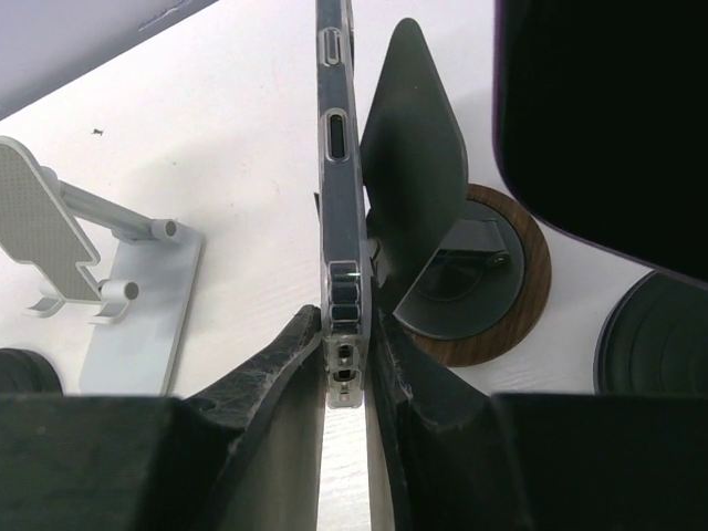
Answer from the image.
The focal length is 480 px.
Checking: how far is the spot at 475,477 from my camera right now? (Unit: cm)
3.5 cm
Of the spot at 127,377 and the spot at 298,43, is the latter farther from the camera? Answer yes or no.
yes
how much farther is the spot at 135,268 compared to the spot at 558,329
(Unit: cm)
8.9 cm
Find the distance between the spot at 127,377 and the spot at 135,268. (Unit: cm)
6.9 cm
